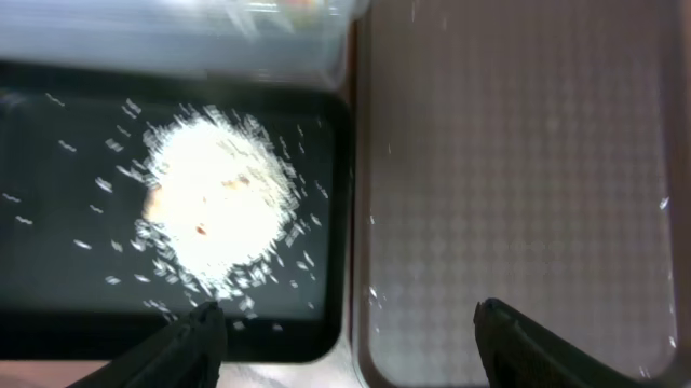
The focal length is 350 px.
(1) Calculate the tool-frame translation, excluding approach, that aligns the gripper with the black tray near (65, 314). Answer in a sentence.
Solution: The gripper should go 20.2 centimeters to the left and 11.4 centimeters down.
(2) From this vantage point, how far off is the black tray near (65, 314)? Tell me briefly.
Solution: About 24.8 centimeters from the camera.
